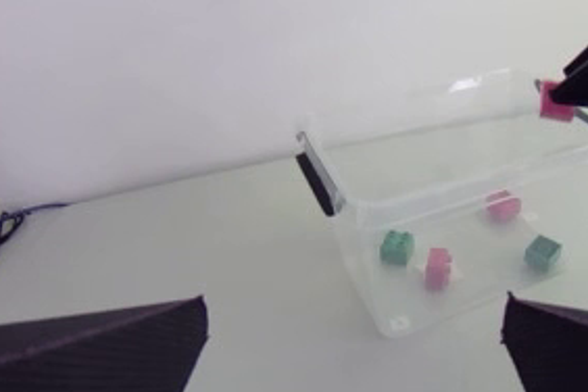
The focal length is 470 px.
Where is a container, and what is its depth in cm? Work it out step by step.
Position in the image: (426, 161)
Opposite edges: (441, 87), (517, 288)
Apparent size = √((517 - 441)² + (288 - 87)²) = 215 px
Actual size ≈ 23.2 cm
Distance = focal length · actual size / apparent size = 470 · 23.2 / 215 = 50.7 cm
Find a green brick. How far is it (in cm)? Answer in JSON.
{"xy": [543, 253], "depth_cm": 46.4}
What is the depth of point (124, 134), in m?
0.684
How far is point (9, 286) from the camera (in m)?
0.537
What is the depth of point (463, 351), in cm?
41.7
